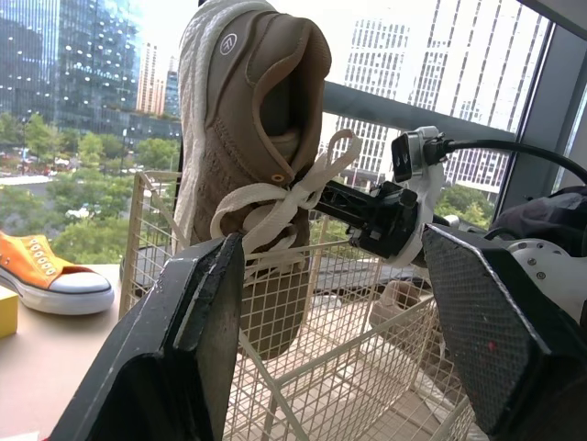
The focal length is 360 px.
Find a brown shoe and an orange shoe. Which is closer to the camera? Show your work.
Brown shoe: pixel (255, 66), depth ≈ 18.3 cm
Orange shoe: pixel (51, 285), depth ≈ 44.5 cm
Compare the depths: 18.3 < 44.5
Answer: brown shoe
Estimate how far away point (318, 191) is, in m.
0.231
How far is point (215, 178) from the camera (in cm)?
20.3
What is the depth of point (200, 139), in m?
0.205
